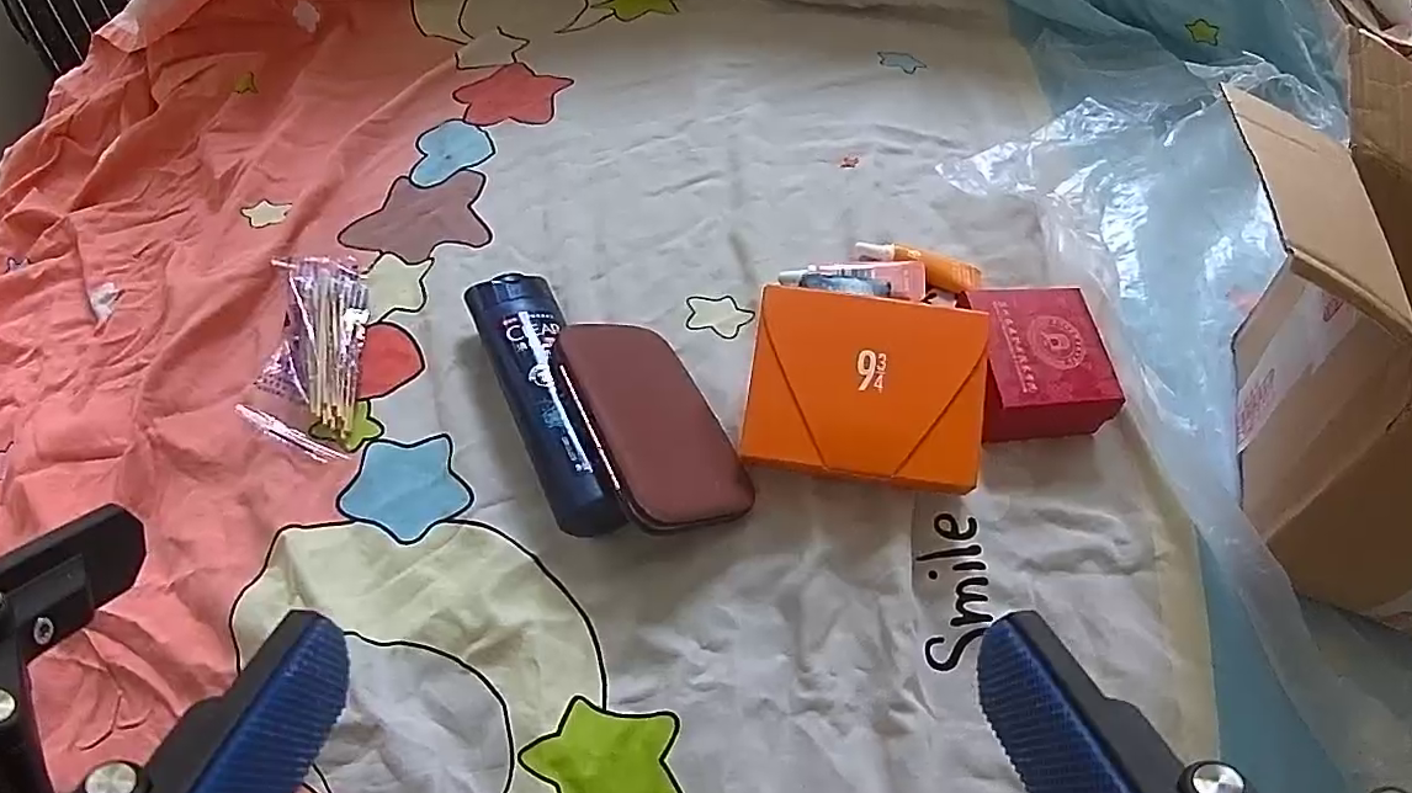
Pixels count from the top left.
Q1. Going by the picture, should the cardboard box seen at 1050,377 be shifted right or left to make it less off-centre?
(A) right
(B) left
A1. (B) left

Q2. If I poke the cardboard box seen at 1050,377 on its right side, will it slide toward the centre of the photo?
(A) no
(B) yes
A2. (B) yes

